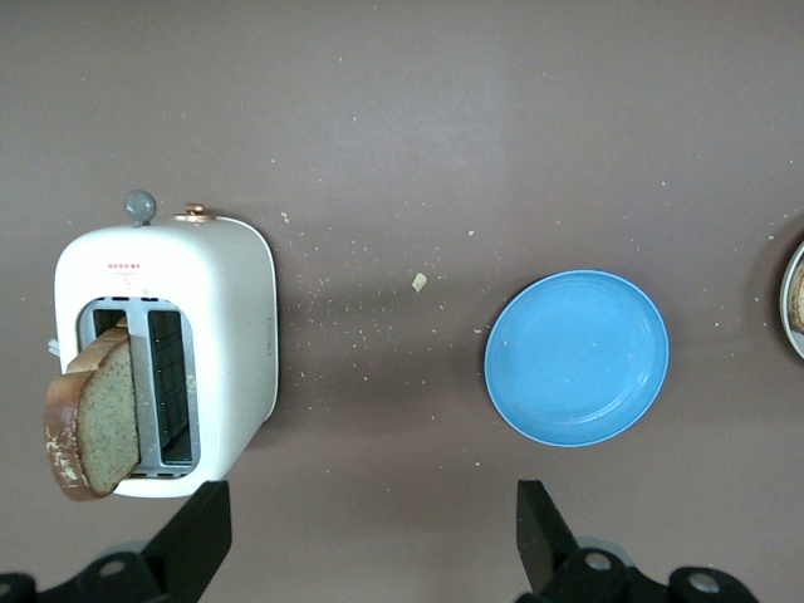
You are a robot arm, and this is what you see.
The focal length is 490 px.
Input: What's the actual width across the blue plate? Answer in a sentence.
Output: Side to side, the width of the blue plate is about 19.9 cm.
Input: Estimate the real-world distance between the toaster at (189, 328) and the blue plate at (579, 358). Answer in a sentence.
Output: Taking depth into account, the toaster and the blue plate are 39.8 cm apart.
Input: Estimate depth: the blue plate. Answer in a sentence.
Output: The z-distance from the camera to the blue plate is 53.8 cm.
